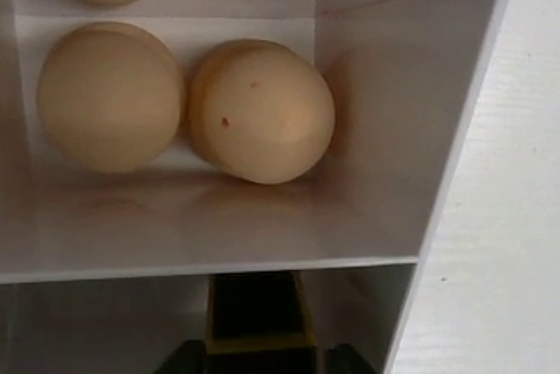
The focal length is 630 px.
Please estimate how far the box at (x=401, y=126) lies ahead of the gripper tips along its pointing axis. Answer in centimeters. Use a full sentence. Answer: The forward distance from the fingertips along the approach axis to the box at (x=401, y=126) is 2.2 centimetres.
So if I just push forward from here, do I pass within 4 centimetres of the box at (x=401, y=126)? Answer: no
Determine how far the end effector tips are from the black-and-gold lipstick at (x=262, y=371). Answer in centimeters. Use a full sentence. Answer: The distance from the fingertips to the black-and-gold lipstick at (x=262, y=371) is 1.7 centimetres.
